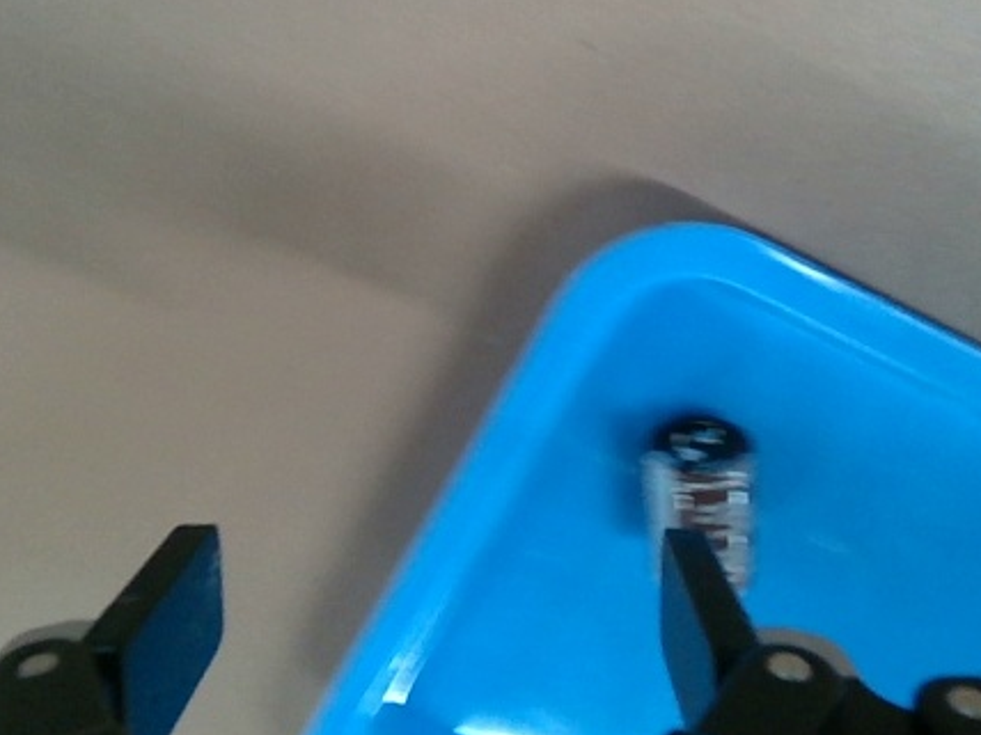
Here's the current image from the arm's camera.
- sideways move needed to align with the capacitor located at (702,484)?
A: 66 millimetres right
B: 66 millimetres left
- A
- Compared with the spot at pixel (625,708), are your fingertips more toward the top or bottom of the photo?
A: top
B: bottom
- A
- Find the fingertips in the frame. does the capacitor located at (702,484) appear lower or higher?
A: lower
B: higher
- B
